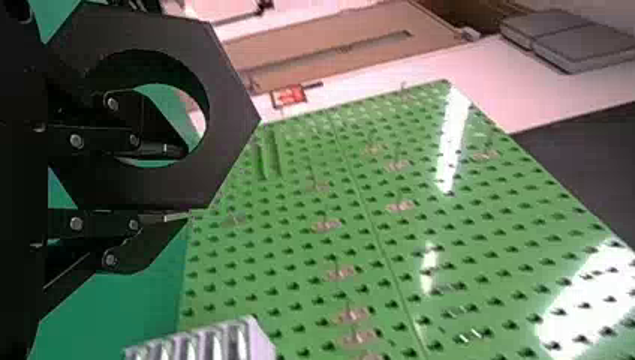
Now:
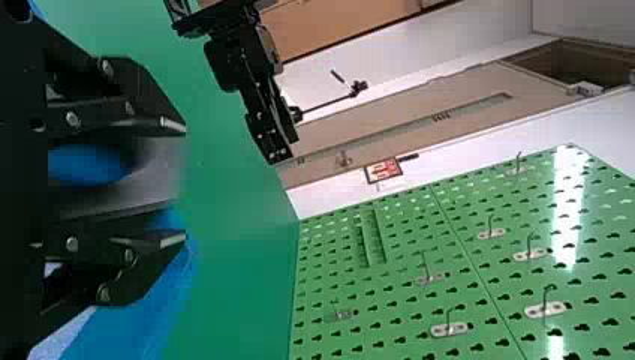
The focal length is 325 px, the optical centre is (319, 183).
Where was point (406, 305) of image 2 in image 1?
[294, 208]
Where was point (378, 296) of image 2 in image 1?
[270, 202]
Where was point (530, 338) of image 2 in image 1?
[385, 227]
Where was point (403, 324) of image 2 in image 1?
[290, 224]
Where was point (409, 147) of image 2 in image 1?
[314, 76]
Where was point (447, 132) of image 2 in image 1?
[350, 63]
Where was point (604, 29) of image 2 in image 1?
out of view
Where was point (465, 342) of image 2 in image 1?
[336, 233]
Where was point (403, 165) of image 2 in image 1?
[308, 93]
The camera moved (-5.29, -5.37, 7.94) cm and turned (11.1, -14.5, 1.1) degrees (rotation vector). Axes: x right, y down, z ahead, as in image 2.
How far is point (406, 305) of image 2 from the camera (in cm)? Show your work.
Match in image 1: (294, 208)
Lens distortion: small
With the camera's turn undone = (294, 208) rotated by (-11.1, 14.5, -1.1) degrees = (379, 274)
Disparity in y = 274 - 305 = -31 px
Pixels from centre = 274 - 183 = 91 px
Depth = (focal length × move down - pixels from centre × move ahead) / disparity = (325 × (-5.37) - 91 × 7.94) / (-31) = (-1745.25 - 722.54) / (-31) = -2467.79 / (-31) = 79.6 cm
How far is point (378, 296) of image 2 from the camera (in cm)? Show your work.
Match in image 1: (270, 202)
Lens distortion: small
With the camera's turn undone = (270, 202) rotated by (-11.1, 14.5, -1.1) degrees = (354, 267)
Disparity in y = 267 - 296 = -29 px
Pixels from centre = 267 - 183 = 84 px
Depth = (focal length × move down - pixels from centre × move ahead) / disparity = (325 × (-5.37) - 84 × 7.94) / (-29) = (-1745.25 - 666.96) / (-29) = -2412.21 / (-29) = 83.2 cm
